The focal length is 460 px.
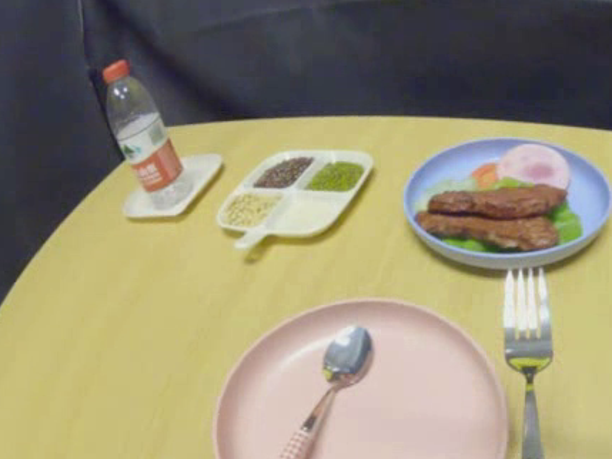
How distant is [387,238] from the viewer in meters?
0.45

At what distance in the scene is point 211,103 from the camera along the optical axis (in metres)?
0.92

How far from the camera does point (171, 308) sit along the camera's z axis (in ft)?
1.50

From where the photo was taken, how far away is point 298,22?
0.73 m

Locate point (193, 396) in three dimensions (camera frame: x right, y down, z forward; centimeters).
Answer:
(-11.2, 14.8, 36.3)

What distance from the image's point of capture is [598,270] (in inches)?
13.32

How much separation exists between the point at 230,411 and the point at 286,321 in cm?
9.1

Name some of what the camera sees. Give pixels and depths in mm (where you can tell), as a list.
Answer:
- wooden table (113,372)
- round pink plate (405,442): 269 mm

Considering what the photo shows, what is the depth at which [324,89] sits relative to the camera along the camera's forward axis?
0.79m

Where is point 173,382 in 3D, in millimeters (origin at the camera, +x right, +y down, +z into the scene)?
(-135, 141, 382)

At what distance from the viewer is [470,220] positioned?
0.40m

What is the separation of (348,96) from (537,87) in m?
0.32

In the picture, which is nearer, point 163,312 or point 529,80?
point 163,312

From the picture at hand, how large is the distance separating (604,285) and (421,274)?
162 millimetres

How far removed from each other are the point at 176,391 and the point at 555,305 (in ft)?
1.12

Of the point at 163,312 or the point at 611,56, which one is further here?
the point at 611,56

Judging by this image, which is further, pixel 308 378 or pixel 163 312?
pixel 163 312

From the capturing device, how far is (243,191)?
1.841 feet
